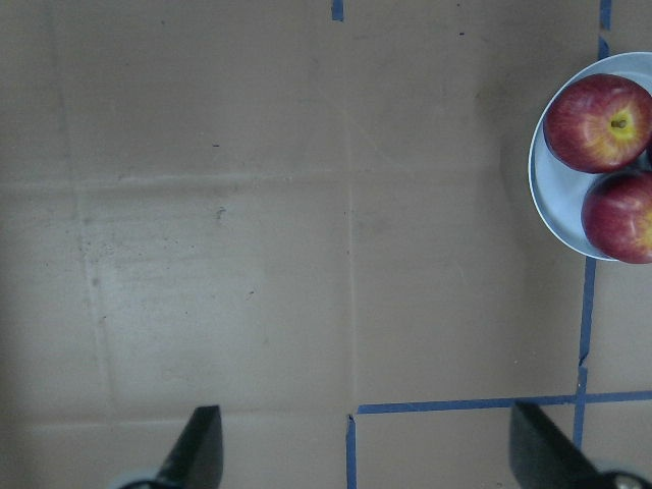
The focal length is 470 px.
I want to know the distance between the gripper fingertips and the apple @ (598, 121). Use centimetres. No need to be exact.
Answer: 32
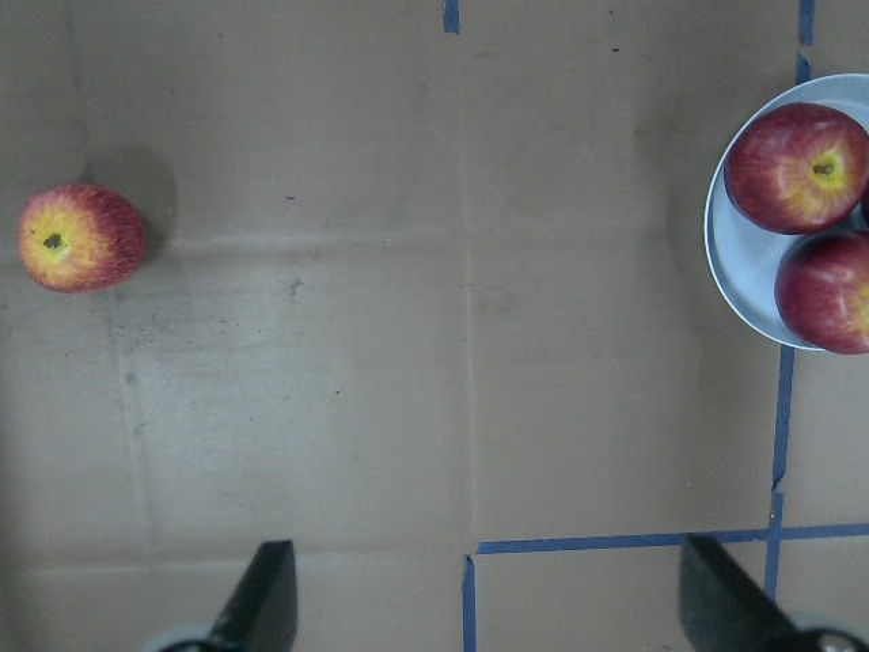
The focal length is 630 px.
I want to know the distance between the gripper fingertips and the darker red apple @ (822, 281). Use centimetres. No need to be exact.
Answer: 34
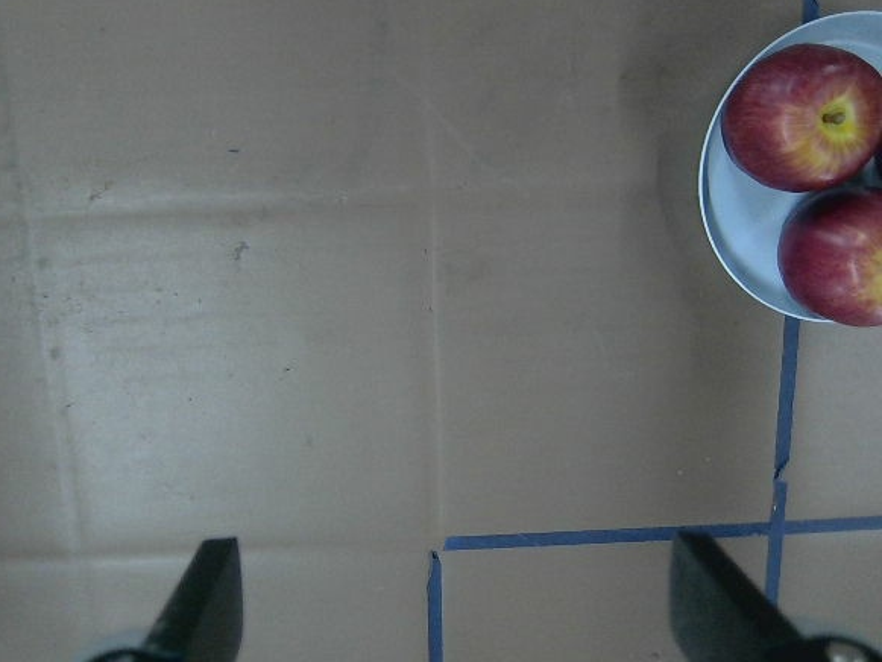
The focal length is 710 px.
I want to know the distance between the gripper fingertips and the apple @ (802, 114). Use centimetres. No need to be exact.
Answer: 32
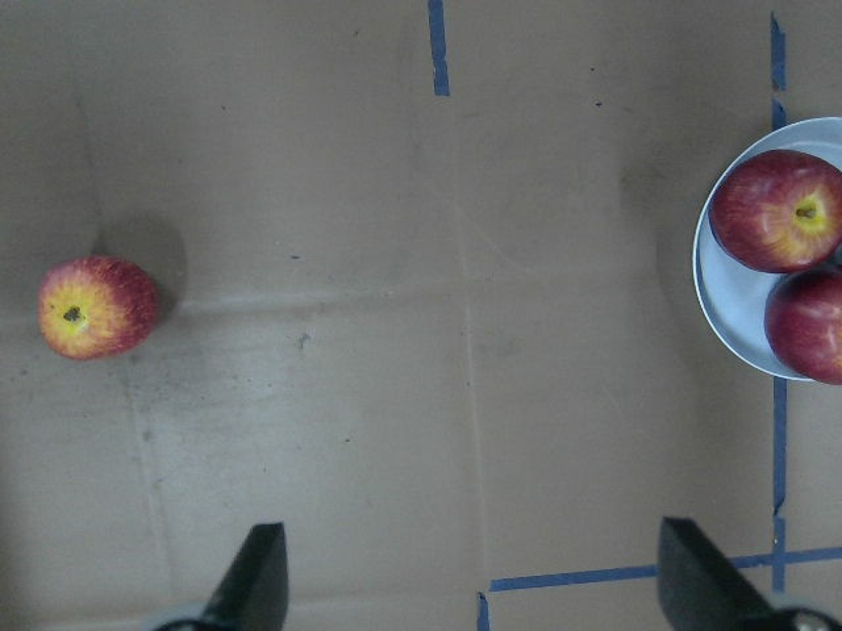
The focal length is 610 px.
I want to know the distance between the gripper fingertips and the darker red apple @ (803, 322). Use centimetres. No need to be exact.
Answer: 34
